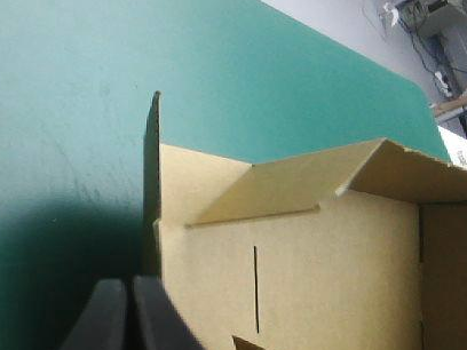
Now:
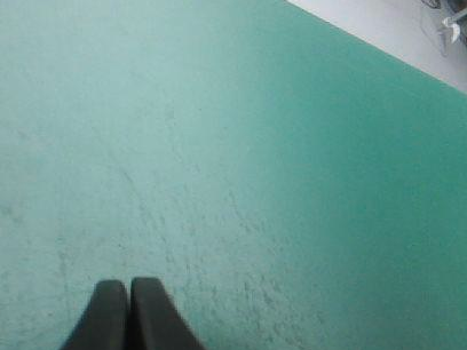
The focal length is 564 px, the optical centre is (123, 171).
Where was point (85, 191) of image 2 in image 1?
[17, 165]
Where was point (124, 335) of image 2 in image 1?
on the gripper
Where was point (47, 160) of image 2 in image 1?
out of view
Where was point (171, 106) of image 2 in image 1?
[106, 83]
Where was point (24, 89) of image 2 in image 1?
out of view
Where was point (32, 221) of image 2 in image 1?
out of view
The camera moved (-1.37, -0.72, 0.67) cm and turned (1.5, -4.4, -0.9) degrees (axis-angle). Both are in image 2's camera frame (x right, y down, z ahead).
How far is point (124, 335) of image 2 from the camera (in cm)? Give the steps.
In image 1: it moves with the camera, so can't triangulate
Depth by eye ~ 9.4 cm
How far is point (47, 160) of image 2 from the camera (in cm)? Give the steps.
In image 1: out of view, so can't triangulate
Depth by eye ~ 31.3 cm
